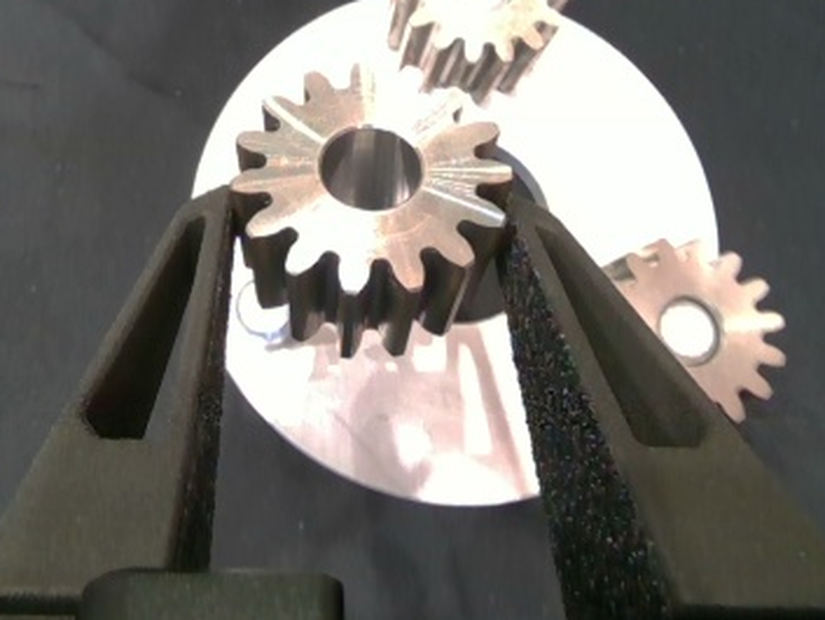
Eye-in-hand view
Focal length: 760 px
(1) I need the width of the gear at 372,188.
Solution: ~1.6 in.
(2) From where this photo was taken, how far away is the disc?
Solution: ~7.4 in.
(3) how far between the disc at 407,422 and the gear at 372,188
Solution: ~3.5 in.
